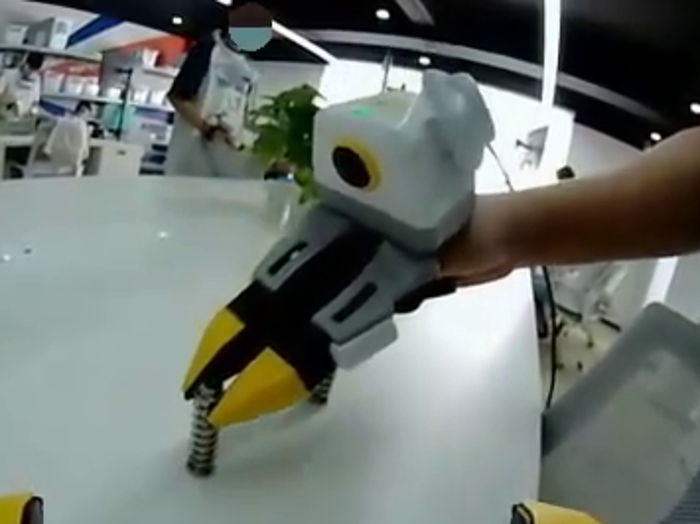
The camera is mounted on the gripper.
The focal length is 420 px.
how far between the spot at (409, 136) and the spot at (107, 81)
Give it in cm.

436.3 centimeters

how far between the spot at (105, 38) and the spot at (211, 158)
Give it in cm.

432.6 centimeters

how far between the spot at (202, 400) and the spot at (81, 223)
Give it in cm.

54.0 centimeters

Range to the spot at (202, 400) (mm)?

186 millimeters

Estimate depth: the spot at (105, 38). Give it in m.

4.119 meters

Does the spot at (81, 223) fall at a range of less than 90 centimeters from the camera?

yes

